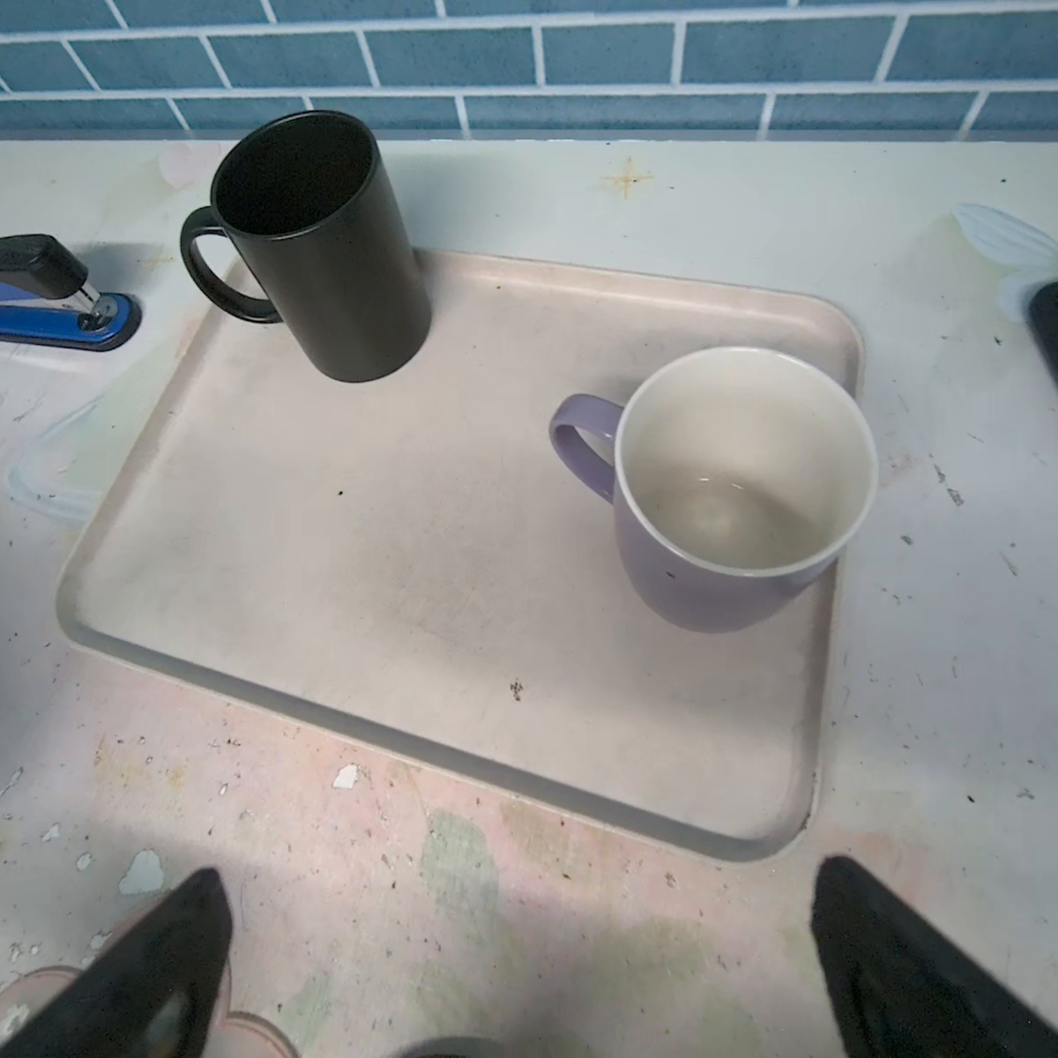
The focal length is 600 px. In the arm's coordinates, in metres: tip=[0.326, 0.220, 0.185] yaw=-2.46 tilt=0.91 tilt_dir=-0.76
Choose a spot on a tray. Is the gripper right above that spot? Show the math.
Tray: at (387, 567)
Spot straight below the gripper: (573, 863)
Error right in the picture ≈ -0.089 m
Error up in the picture ≈ 0.129 m
Picture right, in the arm's axes = (cos(yaw), sin(yaw)) = (cos(-2.46), sin(-2.46)) = (-0.777, -0.630)
Picture up, in the arm's axes = (-sin(yaw), cos(yaw)) = (0.630, -0.777)
Move = error right * picture right + error up * picture up = -0.089 * (-0.777, -0.630) + 0.129 * (0.630, -0.777) = (0.150, -0.044) m
Target = tip + move = (0.326, 0.220) + (0.150, -0.044) = (0.476, 0.176) m
Length of the move = sqrt(0.150^2 + (-0.044)^2) = 0.156 m
Lined up (within 0.02 m)? 0.156 >= 0.02, so no
